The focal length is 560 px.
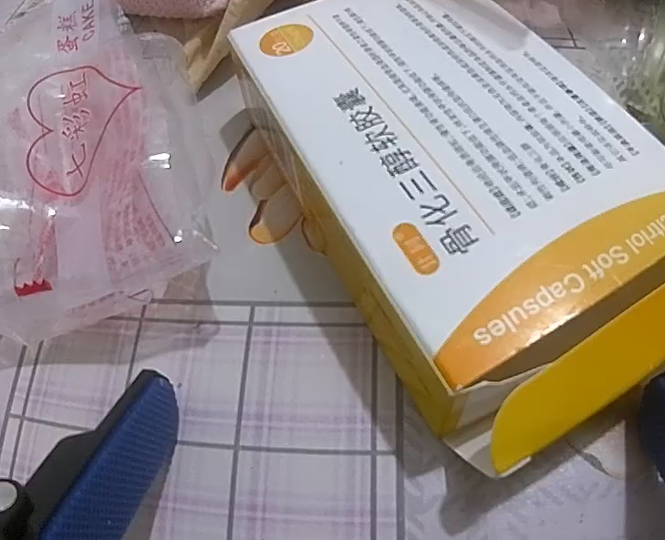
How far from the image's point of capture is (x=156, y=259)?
138mm

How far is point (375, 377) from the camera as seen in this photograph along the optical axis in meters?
0.150

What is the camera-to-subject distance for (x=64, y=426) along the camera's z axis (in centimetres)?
15.0

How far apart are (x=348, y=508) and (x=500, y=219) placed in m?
0.080

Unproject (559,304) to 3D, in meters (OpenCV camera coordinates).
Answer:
(0.044, 0.007, 0.102)

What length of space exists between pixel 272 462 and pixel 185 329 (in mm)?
48

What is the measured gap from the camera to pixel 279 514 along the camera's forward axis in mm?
133

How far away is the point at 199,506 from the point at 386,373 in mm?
63

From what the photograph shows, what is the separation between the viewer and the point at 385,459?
0.453ft

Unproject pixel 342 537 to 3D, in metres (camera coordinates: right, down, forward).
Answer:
(0.001, 0.067, 0.128)

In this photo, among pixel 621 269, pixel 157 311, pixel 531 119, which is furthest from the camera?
pixel 157 311

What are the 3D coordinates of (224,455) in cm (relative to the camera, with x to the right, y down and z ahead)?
(-3.0, 5.0, 14.3)

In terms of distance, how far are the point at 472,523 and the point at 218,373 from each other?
0.080 meters

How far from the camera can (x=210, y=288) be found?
169 mm

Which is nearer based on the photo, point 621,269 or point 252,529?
point 621,269

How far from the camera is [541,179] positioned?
0.118 m

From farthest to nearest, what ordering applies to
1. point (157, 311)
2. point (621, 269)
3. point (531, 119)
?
point (157, 311) > point (531, 119) > point (621, 269)

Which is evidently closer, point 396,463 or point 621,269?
point 621,269

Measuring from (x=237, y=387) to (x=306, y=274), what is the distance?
0.040 m

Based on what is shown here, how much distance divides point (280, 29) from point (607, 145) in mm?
103

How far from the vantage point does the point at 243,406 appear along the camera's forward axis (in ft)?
0.490

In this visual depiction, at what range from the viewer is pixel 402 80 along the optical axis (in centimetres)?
14.1
